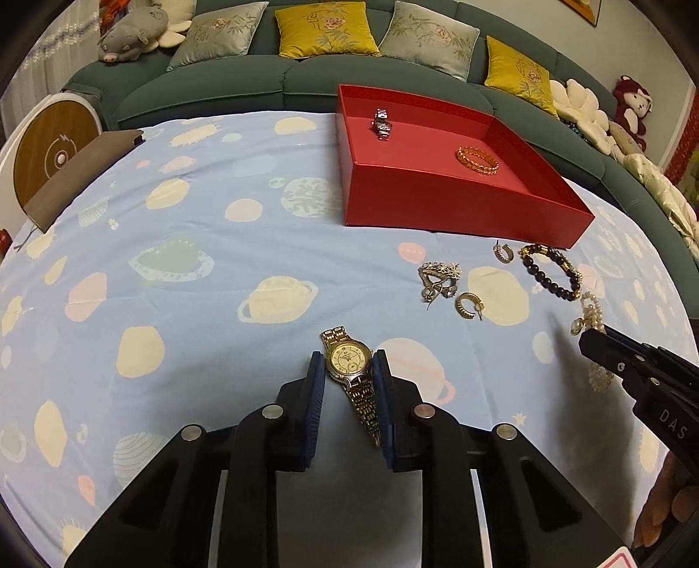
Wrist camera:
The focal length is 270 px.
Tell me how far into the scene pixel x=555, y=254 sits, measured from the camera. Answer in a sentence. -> The estimated depth of pixel x=555, y=254 from the camera is 19.9 centimetres.
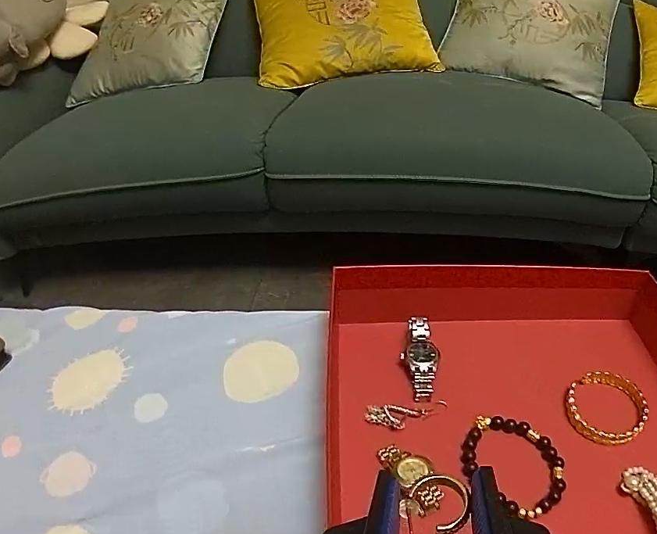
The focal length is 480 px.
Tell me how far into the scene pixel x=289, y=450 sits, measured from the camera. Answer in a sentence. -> The estimated depth of pixel x=289, y=450 from the camera is 25.9 centimetres.
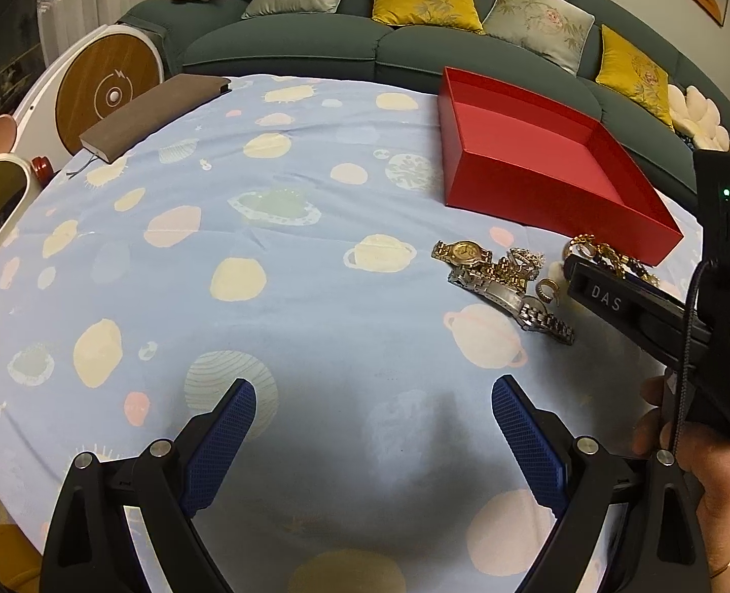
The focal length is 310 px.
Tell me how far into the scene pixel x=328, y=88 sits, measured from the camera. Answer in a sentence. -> The estimated depth of pixel x=328, y=88 from the camera is 34.0 centimetres.
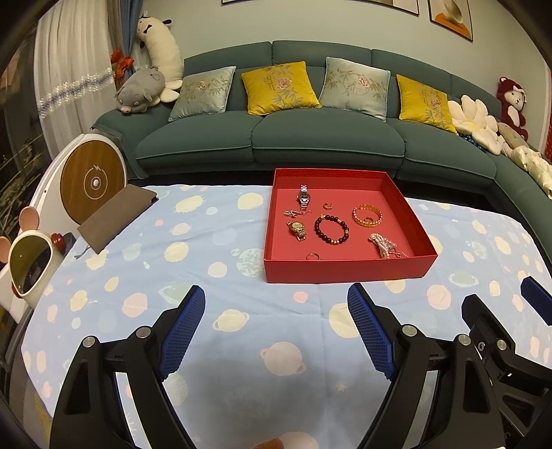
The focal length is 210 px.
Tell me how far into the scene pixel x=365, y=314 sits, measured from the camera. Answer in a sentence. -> The estimated depth of pixel x=365, y=314 from the camera is 8.9 centimetres.
